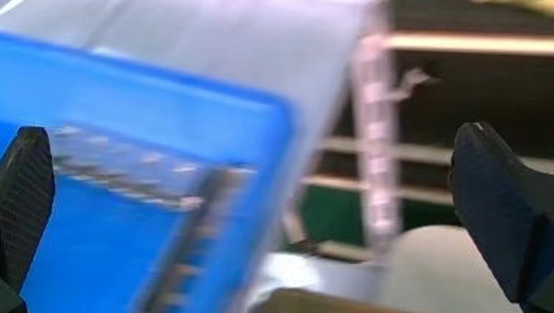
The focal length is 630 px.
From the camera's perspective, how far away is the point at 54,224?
0.370 m

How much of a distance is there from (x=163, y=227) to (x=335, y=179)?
1.064 m

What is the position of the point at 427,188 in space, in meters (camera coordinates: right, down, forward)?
(0.300, 0.062, 1.318)

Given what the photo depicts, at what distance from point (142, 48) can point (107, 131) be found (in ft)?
0.428

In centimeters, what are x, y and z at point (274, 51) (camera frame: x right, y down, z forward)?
(-0.3, -8.5, 50.3)

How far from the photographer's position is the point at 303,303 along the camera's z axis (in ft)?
2.098

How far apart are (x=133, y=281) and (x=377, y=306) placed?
33.8cm

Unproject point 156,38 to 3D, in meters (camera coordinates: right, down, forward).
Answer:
(-0.104, -0.101, 0.525)

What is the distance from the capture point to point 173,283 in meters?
0.331

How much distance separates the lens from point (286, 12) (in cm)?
54.1

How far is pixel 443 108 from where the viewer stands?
54.87 inches

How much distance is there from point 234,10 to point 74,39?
0.143 metres

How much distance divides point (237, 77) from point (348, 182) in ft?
3.092

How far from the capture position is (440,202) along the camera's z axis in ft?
4.333

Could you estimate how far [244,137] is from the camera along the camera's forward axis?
372mm

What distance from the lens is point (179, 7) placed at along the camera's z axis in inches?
21.85

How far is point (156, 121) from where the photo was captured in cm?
39.1

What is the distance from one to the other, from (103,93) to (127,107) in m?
0.019
